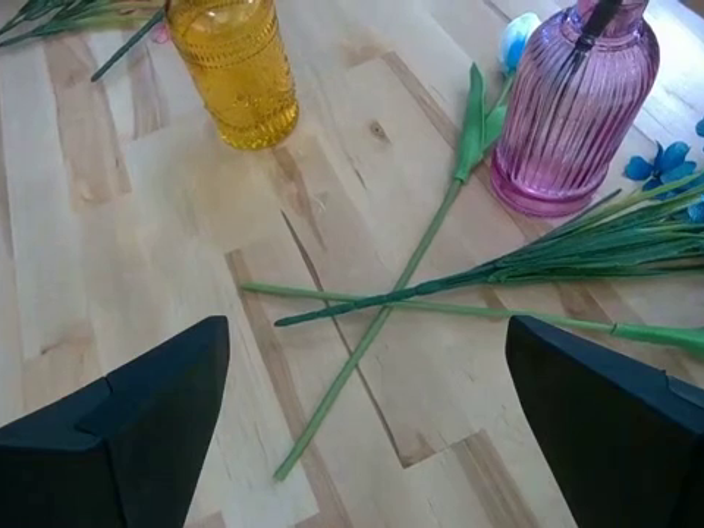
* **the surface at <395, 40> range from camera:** 375 millimeters
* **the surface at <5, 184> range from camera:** 340 millimeters
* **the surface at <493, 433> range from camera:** 232 millimeters
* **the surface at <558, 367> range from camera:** 88 millimeters
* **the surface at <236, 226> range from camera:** 303 millimeters
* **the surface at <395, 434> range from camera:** 236 millimeters
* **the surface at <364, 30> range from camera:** 384 millimeters
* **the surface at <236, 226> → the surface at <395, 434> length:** 159 millimeters
